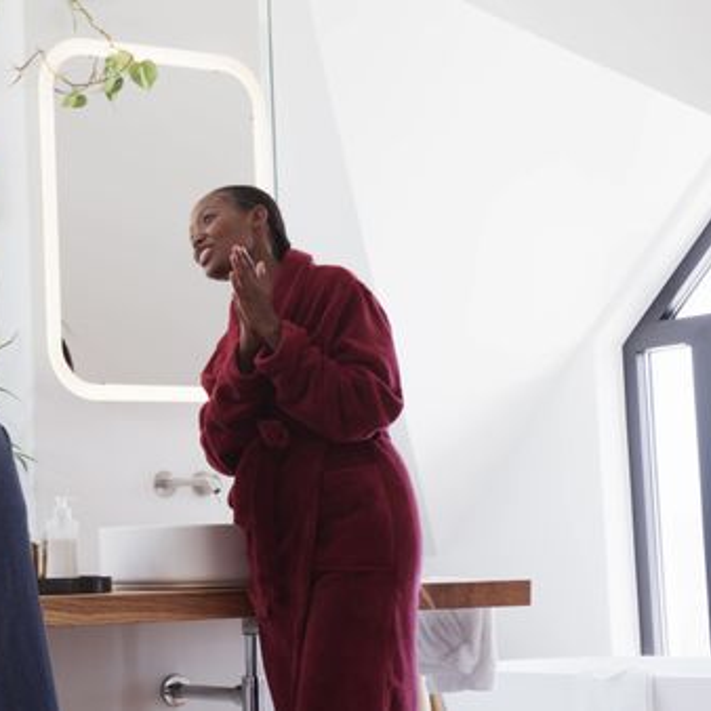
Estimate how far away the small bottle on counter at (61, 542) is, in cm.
276.8
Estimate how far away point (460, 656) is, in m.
3.037
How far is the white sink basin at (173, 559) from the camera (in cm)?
267.4
